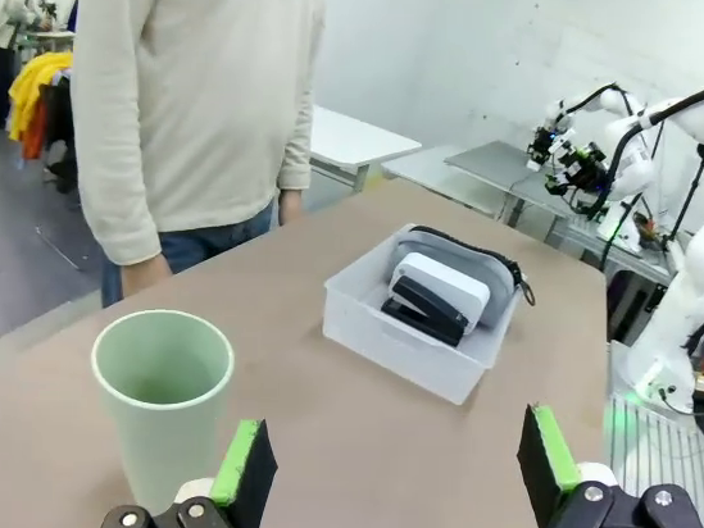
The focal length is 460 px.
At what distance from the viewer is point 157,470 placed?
10.19 inches

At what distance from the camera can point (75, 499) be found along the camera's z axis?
0.30 m

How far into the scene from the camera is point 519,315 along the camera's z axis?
28.65 inches

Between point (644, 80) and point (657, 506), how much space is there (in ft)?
11.07

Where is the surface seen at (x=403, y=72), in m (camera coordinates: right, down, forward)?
(0.358, -1.388, 3.139)

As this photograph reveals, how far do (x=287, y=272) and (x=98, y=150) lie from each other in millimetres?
318

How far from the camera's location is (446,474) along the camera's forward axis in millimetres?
418

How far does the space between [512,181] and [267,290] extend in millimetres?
1574

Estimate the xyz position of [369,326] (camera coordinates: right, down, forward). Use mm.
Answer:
(21, 71, 529)

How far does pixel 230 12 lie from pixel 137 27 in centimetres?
13.0

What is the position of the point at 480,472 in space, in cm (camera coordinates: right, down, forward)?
(13.1, 21.3, 42.9)

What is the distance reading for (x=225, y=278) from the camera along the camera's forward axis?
62.2 cm

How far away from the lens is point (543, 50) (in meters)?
2.79

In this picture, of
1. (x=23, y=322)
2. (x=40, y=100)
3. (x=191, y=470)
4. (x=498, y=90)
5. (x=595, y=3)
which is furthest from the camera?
(x=498, y=90)

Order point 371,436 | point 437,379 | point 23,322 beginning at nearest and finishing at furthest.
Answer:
point 371,436
point 437,379
point 23,322

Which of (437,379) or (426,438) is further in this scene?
(437,379)

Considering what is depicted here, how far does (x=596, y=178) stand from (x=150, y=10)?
35.18 inches

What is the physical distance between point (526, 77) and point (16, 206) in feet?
11.40

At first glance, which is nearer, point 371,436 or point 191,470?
point 191,470

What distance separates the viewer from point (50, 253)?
205.2cm

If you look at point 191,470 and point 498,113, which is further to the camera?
point 498,113

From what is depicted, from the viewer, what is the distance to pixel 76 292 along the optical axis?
6.118 ft

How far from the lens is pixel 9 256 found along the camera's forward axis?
1933 mm
